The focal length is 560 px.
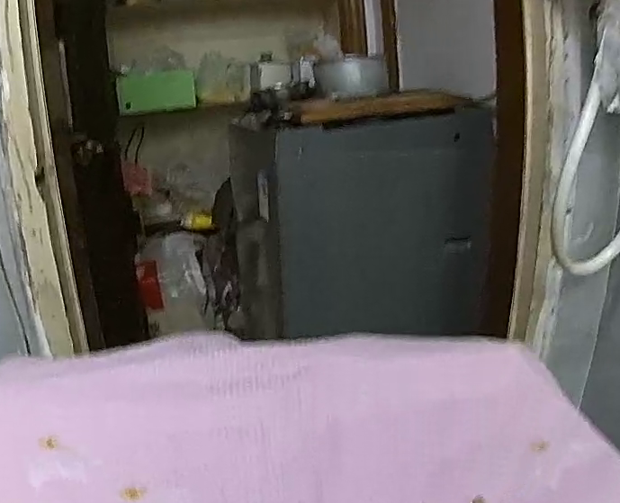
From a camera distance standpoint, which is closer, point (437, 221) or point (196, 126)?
point (437, 221)

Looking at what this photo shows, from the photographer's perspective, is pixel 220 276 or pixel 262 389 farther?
pixel 220 276

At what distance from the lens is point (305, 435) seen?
0.346 m

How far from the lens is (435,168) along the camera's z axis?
1.126 m

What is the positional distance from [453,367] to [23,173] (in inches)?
21.14

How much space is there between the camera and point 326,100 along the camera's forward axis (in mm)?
1206

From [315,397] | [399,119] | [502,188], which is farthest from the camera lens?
[399,119]

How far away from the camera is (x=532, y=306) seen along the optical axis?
0.827 metres

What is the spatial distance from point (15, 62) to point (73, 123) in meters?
0.821

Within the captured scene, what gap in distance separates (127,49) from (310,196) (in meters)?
1.154

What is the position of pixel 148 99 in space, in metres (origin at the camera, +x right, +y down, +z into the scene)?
(-0.501, -0.506, 1.695)

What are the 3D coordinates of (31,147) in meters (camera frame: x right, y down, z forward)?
(-0.334, -0.142, 0.615)

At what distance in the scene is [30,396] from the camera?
14.30 inches

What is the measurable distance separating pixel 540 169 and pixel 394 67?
3.540 ft

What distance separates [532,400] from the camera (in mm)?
390

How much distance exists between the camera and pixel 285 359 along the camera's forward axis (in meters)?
0.420

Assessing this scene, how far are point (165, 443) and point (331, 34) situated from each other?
1.822 meters

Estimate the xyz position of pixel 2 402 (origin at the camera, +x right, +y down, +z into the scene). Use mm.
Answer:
(-227, 106, 353)

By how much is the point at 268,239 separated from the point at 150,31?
110.0 centimetres

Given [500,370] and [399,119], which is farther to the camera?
[399,119]

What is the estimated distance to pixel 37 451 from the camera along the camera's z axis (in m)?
0.310

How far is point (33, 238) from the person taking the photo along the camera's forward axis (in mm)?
641

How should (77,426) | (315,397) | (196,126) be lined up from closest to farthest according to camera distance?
(77,426) → (315,397) → (196,126)
